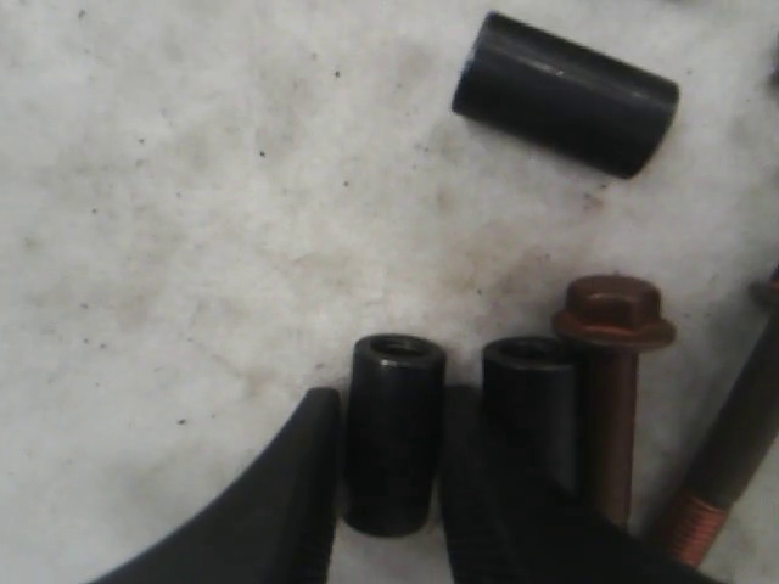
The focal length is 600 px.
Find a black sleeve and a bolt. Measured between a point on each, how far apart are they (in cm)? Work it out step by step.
Black sleeve: at (392, 431), depth ≈ 10.7 cm
Bolt: at (611, 353), depth ≈ 10.3 cm
Gap across the image ≈ 4.0 cm
Depth gap = 10.7 - 10.3 = 0.4 cm
Distance = √(gap across the image² + depth gap²) = √(4.0² + 0.4²) = 4.0 cm
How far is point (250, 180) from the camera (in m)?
0.117
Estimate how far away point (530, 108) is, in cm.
9.7
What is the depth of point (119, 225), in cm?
12.1
